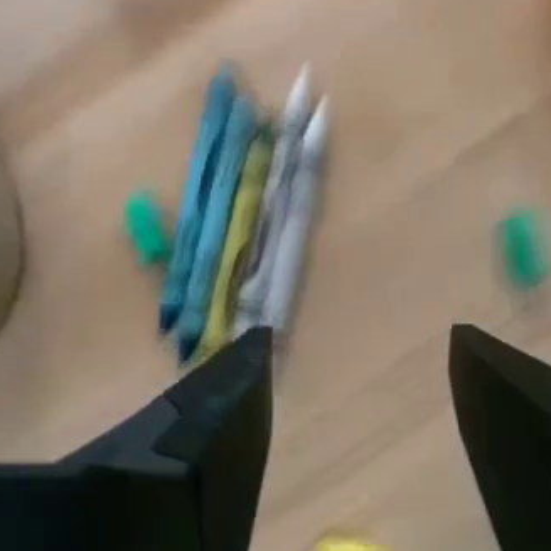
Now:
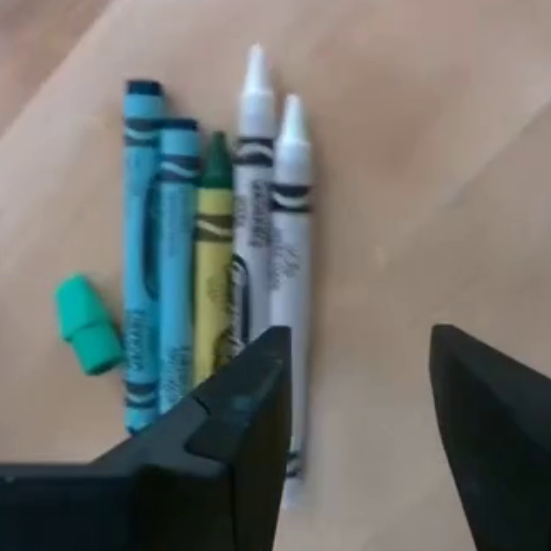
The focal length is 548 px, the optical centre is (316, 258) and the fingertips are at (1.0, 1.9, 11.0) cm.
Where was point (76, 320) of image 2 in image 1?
[142, 221]
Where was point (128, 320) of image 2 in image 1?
[181, 227]
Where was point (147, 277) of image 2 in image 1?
[200, 199]
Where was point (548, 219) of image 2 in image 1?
[469, 214]
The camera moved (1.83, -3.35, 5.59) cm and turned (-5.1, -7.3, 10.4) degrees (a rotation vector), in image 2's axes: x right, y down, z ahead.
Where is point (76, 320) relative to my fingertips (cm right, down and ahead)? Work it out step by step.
Same point in image 1: (142, 221)
Lens distortion: small
With the camera's turn undone = (142, 221) rotated by (5.1, 7.3, -10.4) degrees = (207, 199)
Disparity in x = 207 - 76 = 131 px
Pixels from centre = 207 - 316 = -109 px
Depth = (focal length · move right - pixels from centre · move ahead) / disparity = (548 · 1.83 - (-109) · 5.59) / 131 = (1002.84 - (-609.31)) / 131 = 1612.15 / 131 = 12.3 cm
Right of the camera = (x - centre x) · depth / focal length = (76 - 316) · 12.3 / 548 = -5.4 cm
Down from the camera = (y - centre y) · depth / focal length = (320 - 258) · 12.3 / 548 = 1.4 cm
From the fingertips = (right, down, depth) - fingertips = (-5.4, 1.4, 12.3) - (1.0, 1.9, 11.0) = (-6.4, -0.5, 1.3) cm
Is that point where the fingertips would close? no
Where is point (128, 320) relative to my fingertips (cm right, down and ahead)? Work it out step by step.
Same point in image 1: (181, 227)
Lens distortion: small
With the camera's turn undone = (181, 227) rotated by (5.1, 7.3, -10.4) degrees = (245, 198)
Disparity in y = 198 - 320 = -122 px
Pixels from centre = 198 - 258 = -60 px
Depth = (focal length · move down - pixels from centre · move ahead) / disparity = (548 · (-3.35) - (-60) · 5.59) / (-122) = (-1835.8 - (-335.4)) / (-122) = -1500.4 / (-122) = 12.3 cm
Right of the camera = (x - centre x) · depth / focal length = (128 - 316) · 12.3 / 548 = -4.2 cm
Down from the camera = (y - centre y) · depth / focal length = (320 - 258) · 12.3 / 548 = 1.4 cm
From the fingertips = (right, down, depth) - fingertips = (-4.2, 1.4, 12.3) - (1.0, 1.9, 11.0) = (-5.2, -0.5, 1.3) cm
Is that point where the fingertips would close? no
